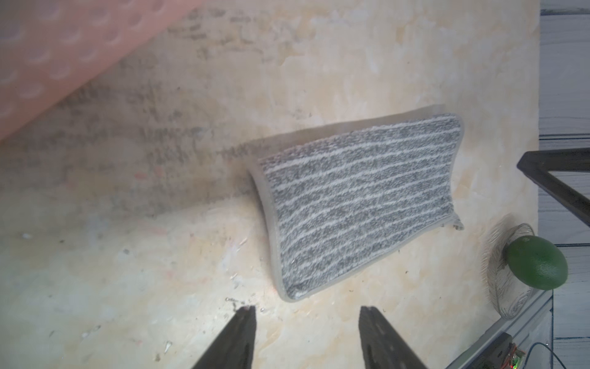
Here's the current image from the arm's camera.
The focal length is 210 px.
> Guess how far pixel (x=540, y=17) is from the lens. Give it in centimetres. Roughly is fine. Number only.
36
> farther from camera: pixel (x=342, y=144) or pixel (x=75, y=291)?
pixel (x=342, y=144)
> What's the distance between pixel (x=72, y=169) and pixel (x=75, y=291) (centimetres)? Roughly is fine. Number only.
7
> Could you check which is nearer to the camera, pixel (x=341, y=261) or pixel (x=98, y=109)?
pixel (x=98, y=109)
